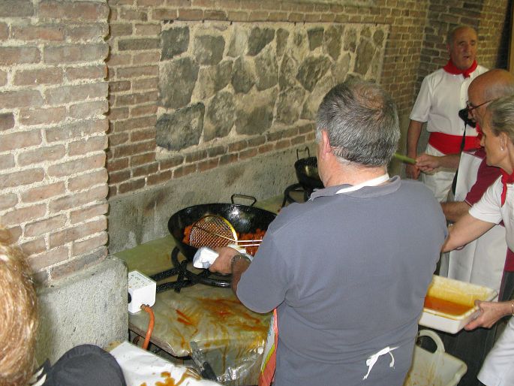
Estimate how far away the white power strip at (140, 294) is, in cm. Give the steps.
Endpoints: (134, 270), (134, 313)
Actual span ≈ 23.5 cm
Span in the image = 313 − 270 = 43 px
Focal length ≈ 590 px
Depth = focal length × actual span ÷ span in the image = 590 × 23.5 ÷ 43 = 322.4 cm
